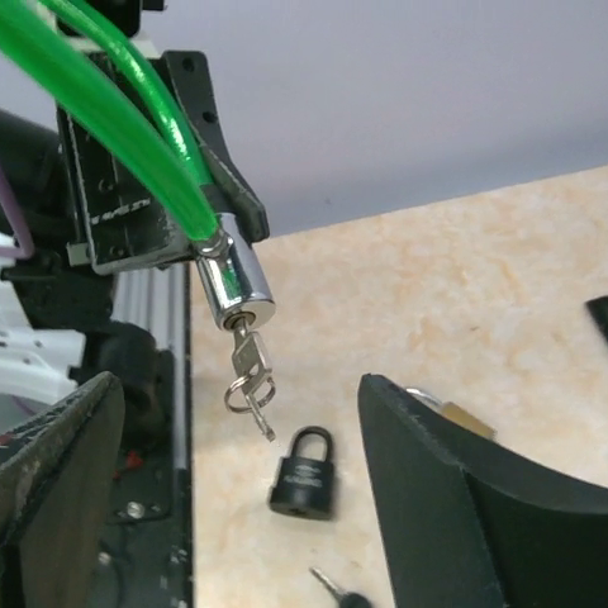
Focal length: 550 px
gripper tip distance to the black padlock ... 14.8 inches
the lock cylinder axial distance ahead of gripper ... 1.8 inches
